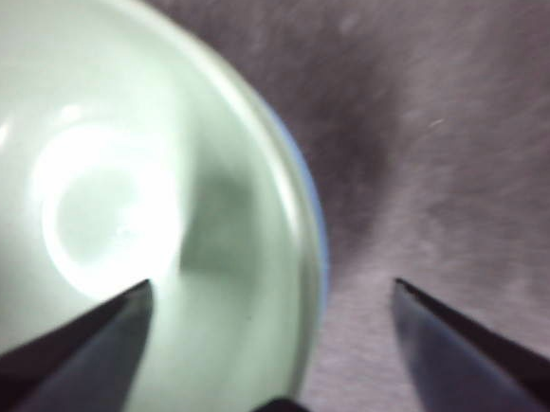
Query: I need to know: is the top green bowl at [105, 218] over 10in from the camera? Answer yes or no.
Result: no
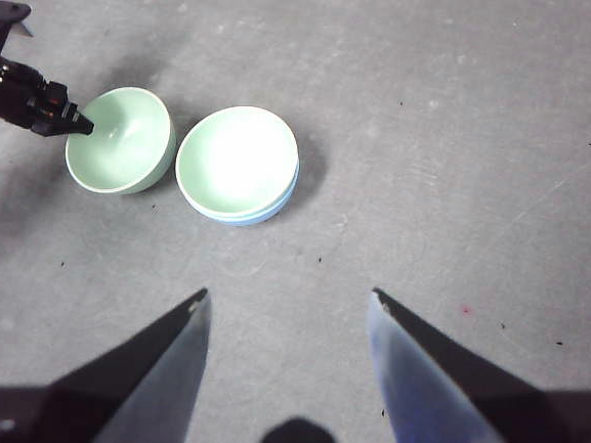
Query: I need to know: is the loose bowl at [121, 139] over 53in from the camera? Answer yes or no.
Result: no
